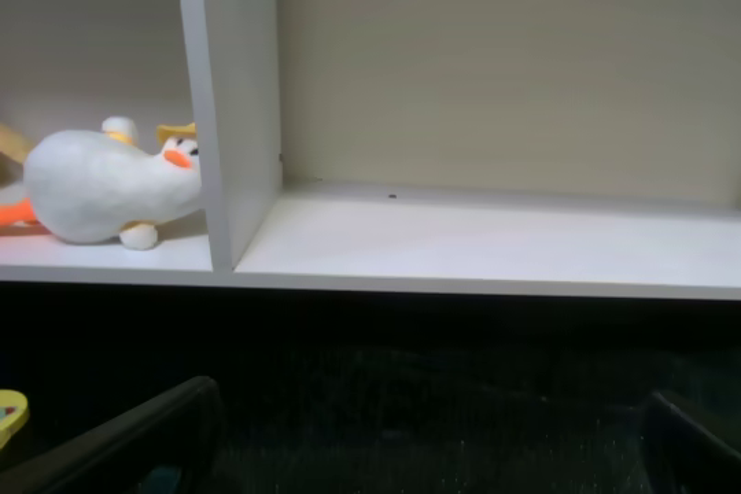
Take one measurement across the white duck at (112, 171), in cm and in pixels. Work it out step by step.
Real span: about 8.7 cm
Opposite edges: (112, 117), (112, 238)
Span in the image = 238 - 117 = 121 px
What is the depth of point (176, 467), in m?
0.08
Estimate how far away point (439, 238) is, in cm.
37.7
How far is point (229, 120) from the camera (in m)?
0.30
